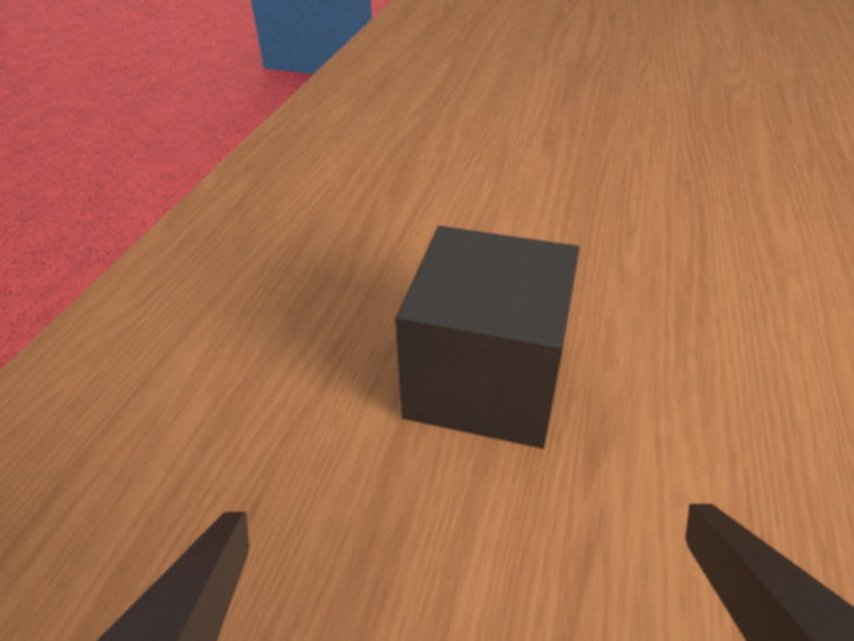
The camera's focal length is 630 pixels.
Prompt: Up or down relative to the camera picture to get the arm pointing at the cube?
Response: up

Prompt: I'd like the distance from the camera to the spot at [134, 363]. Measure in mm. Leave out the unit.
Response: 228

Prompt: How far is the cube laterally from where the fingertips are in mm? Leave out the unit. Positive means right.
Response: 9

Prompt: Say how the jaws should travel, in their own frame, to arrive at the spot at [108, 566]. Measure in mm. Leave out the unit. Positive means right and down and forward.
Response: -94, 40, 43

